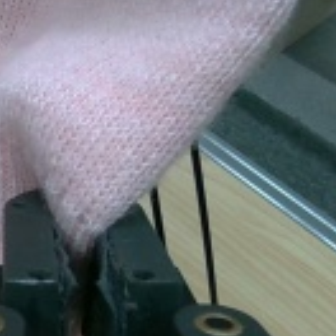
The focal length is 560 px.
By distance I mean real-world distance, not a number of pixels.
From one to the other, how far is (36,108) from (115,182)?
19 mm

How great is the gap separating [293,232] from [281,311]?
69 millimetres

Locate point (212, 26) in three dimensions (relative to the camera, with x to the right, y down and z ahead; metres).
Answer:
(0.006, -0.022, 0.092)

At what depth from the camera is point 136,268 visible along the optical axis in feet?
0.263

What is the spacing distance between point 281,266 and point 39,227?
1.144 ft

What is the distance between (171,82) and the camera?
91 mm

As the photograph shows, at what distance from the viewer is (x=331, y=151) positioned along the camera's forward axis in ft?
4.630

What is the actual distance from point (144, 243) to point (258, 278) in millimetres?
329

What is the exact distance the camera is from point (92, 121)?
0.293ft

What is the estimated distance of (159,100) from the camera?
3.54 inches

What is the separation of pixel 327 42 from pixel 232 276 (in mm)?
1415

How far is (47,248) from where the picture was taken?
8.2 cm

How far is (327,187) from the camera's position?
1334mm

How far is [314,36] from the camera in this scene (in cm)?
170.6

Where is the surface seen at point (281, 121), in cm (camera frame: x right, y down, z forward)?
(25.7, -11.0, 144.5)

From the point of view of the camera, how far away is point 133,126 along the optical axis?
89 millimetres

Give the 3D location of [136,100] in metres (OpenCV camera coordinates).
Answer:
(-0.005, -0.011, 0.090)
